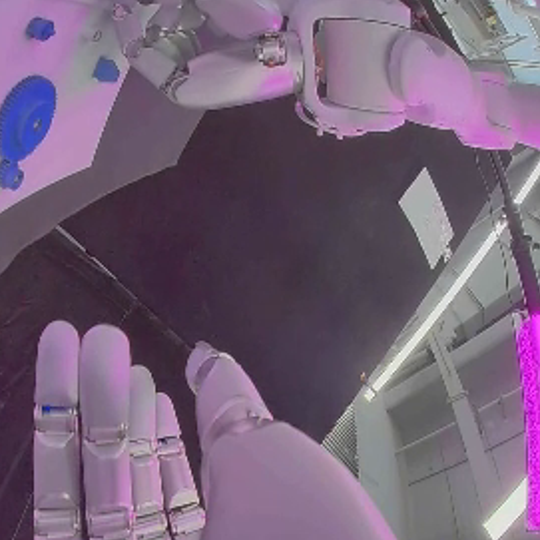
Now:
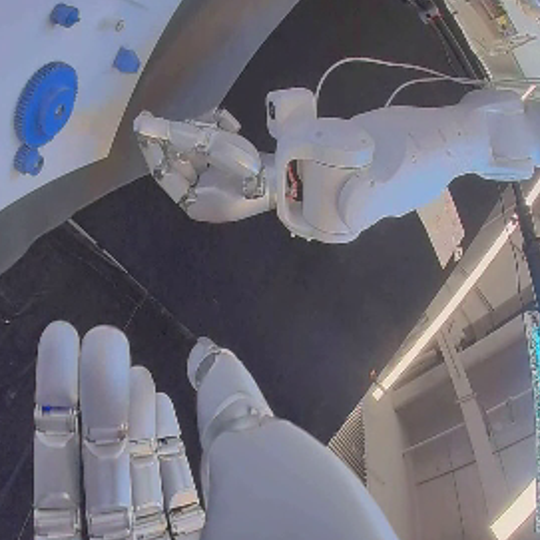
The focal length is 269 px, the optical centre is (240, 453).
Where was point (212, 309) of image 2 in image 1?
[201, 315]
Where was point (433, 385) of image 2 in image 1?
[424, 385]
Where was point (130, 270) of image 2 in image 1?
[119, 277]
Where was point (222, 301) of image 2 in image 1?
[211, 307]
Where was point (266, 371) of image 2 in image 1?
[256, 376]
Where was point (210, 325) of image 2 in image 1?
[202, 332]
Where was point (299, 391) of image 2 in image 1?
[290, 395]
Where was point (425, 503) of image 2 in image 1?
[418, 502]
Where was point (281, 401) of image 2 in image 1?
[276, 404]
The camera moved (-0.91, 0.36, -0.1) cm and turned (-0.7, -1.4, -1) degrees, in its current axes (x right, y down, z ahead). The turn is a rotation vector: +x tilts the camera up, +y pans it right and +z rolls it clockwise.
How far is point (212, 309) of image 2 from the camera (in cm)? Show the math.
In image 1: (201, 315)
Lens distortion: too large to triangulate
Depth by eye ~ 90.6 cm
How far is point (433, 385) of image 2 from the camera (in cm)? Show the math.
In image 1: (424, 385)
Lens distortion: too large to triangulate
Depth by eye ~ 267.8 cm
